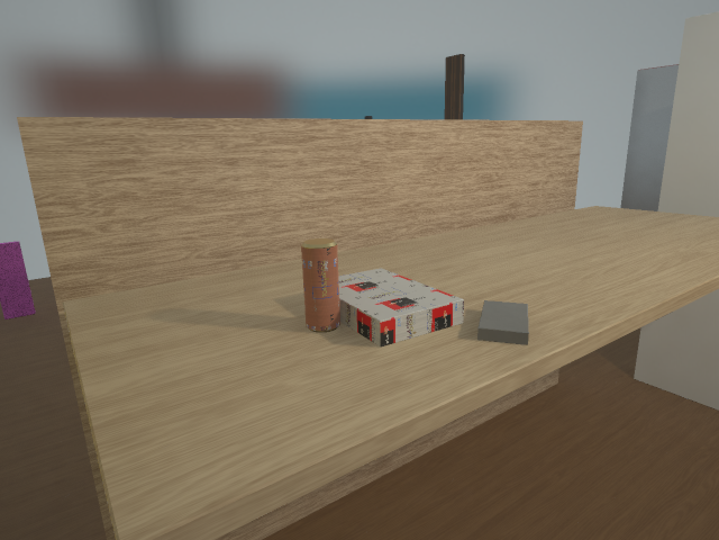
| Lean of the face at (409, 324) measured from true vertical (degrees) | 0 |
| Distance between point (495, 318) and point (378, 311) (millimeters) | 174 |
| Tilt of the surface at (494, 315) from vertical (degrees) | 90 |
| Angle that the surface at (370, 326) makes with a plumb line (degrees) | 0 |
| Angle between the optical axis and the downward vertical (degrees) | 75 |
